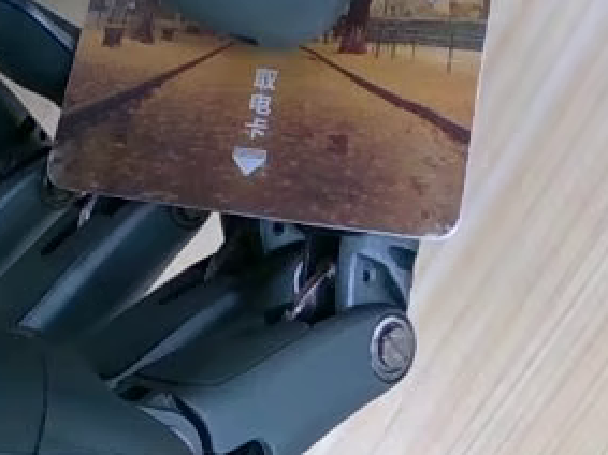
Estimate the real-world distance between the point at (x=551, y=65) and the point at (x=480, y=241).
A. 4.8 cm
B. 3.0 cm
A
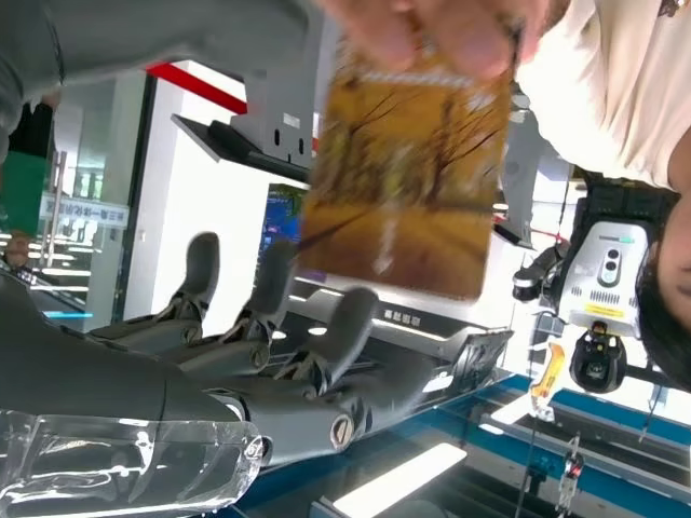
Estimate the real-world distance between the point at (x=353, y=499) and the point at (x=243, y=201).
A. 55.2 cm
B. 113.2 cm
C. 232.3 cm
C
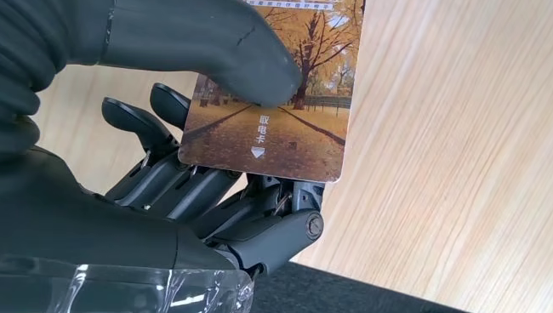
Estimate the real-world distance between the hotel card at (x=323, y=77) and the point at (x=340, y=270).
A. 11.1 cm
B. 32.3 cm
C. 18.9 cm
C
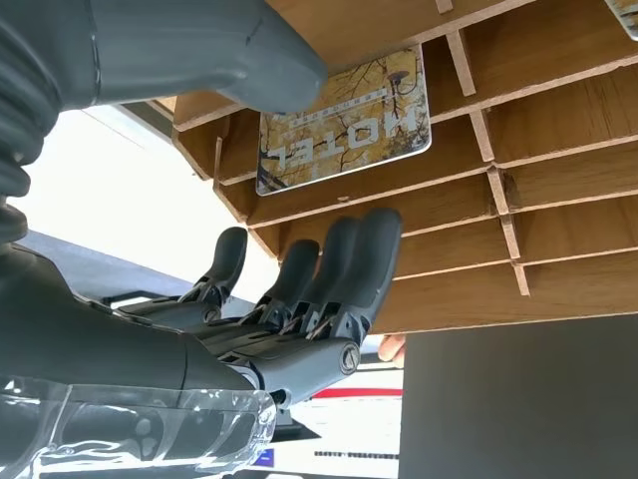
Estimate the real-world distance between the room key card printed HOTEL at (x=345, y=120) and the point at (x=315, y=215).
A. 22.3 cm
B. 13.5 cm
C. 8.1 cm
C
